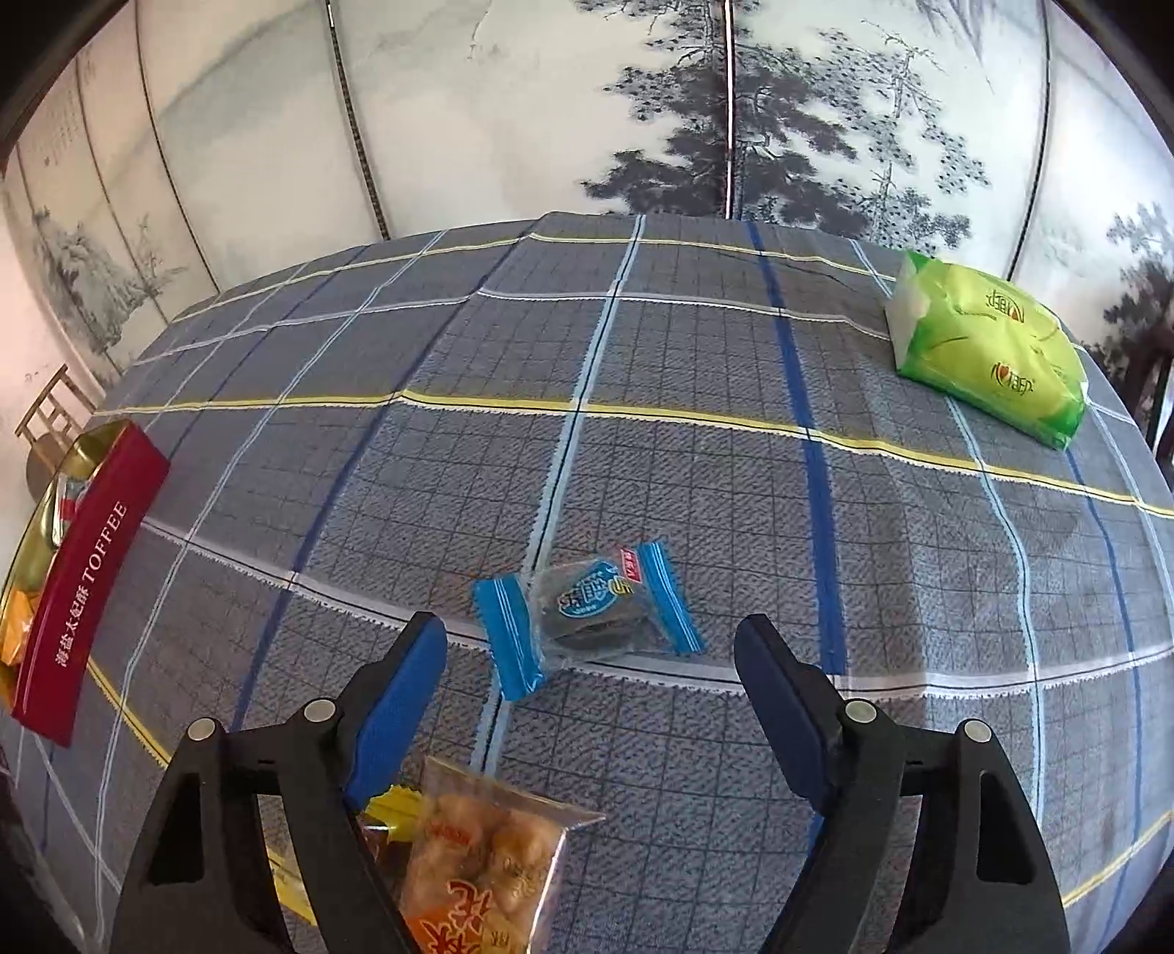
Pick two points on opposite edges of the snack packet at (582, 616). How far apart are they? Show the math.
Physical size ≈ 6.1 cm
Opposite edges: (489, 642), (679, 591)
Size in the image = sqrt((679 - 489)^2 + (642 - 591)^2) = 197 px
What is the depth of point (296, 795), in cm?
4.7
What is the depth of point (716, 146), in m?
0.396
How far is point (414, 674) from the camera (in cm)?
8.7
